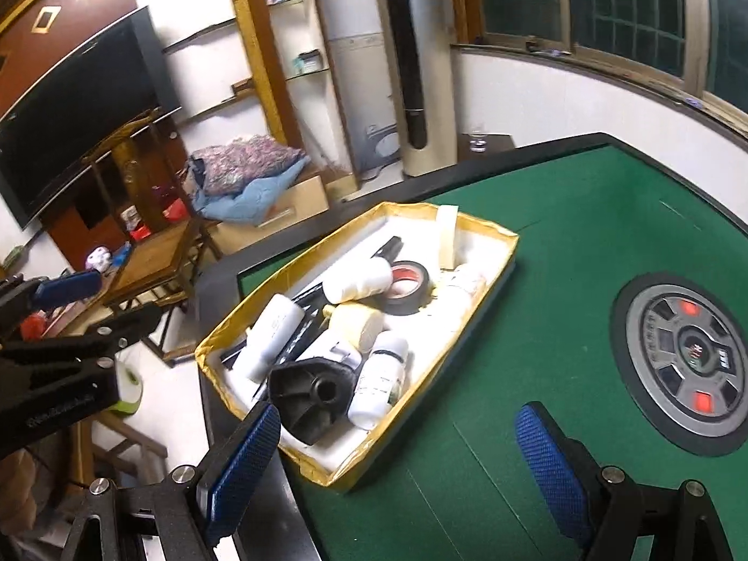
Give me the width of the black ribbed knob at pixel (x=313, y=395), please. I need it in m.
0.051 m

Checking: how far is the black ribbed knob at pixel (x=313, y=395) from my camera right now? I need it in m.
0.193 m

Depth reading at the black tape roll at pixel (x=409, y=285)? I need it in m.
0.268 m

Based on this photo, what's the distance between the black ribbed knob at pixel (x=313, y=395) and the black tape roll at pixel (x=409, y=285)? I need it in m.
0.122 m

